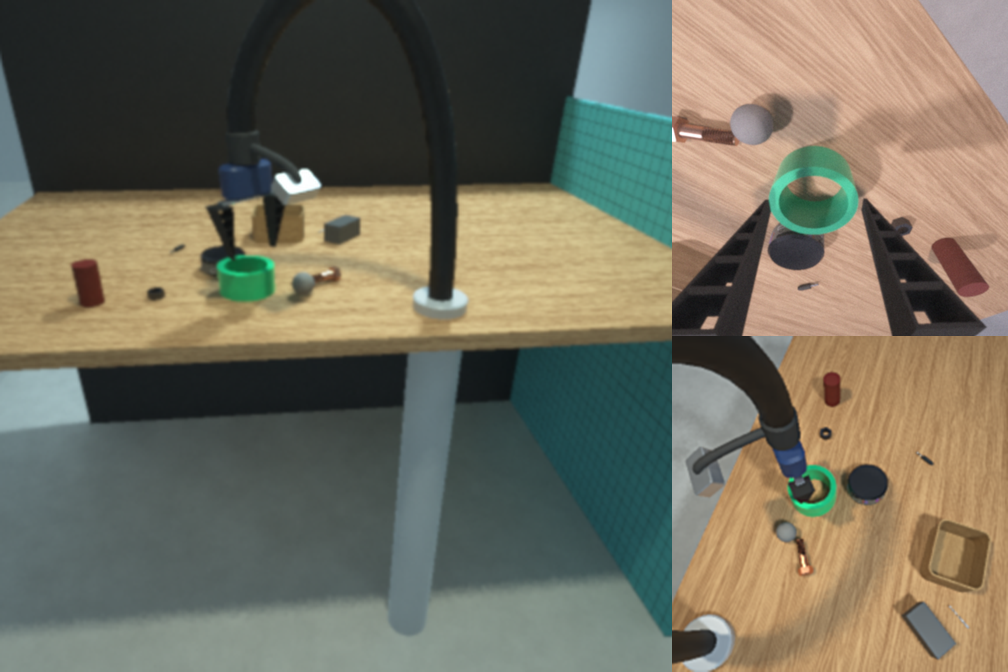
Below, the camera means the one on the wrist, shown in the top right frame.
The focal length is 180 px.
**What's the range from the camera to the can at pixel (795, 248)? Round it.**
25 centimetres

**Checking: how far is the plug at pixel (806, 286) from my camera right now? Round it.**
36 centimetres

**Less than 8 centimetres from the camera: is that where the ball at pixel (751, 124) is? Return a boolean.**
false

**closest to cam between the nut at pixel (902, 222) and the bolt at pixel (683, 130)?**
the bolt

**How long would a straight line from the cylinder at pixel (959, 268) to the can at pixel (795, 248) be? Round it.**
24 centimetres

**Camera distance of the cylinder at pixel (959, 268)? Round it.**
28 centimetres

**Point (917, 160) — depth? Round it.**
24 centimetres

